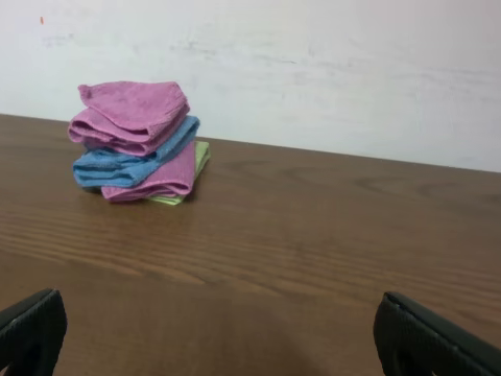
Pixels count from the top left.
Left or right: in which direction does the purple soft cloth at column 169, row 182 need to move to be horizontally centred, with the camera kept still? Right.
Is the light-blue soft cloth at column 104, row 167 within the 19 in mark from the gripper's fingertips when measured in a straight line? Yes.
